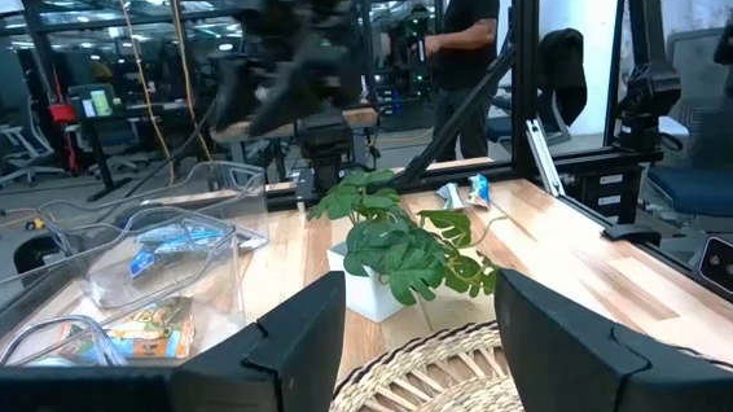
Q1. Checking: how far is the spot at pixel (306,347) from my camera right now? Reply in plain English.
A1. In camera coordinates, the spot at pixel (306,347) has a depth of 70 millimeters.

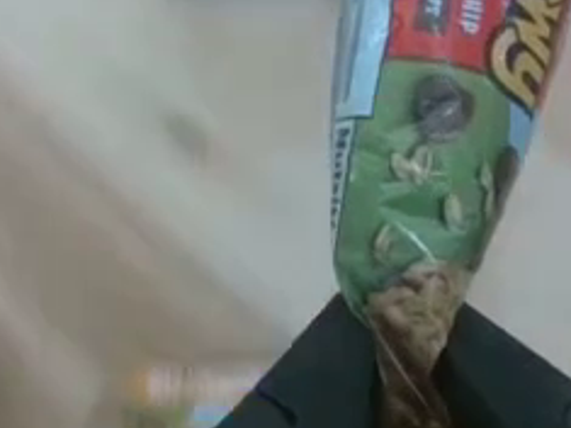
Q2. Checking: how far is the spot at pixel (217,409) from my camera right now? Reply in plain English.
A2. In camera coordinates, the spot at pixel (217,409) has a depth of 176 millimeters.

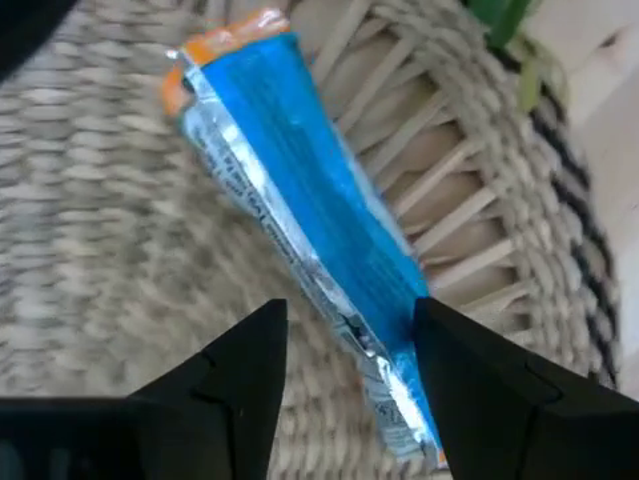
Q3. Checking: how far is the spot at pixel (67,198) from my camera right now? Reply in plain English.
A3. In camera coordinates, the spot at pixel (67,198) has a depth of 120 millimeters.

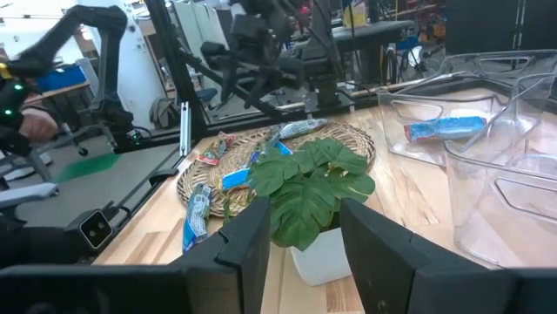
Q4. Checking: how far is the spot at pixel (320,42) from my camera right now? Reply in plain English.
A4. In camera coordinates, the spot at pixel (320,42) has a depth of 644 millimeters.

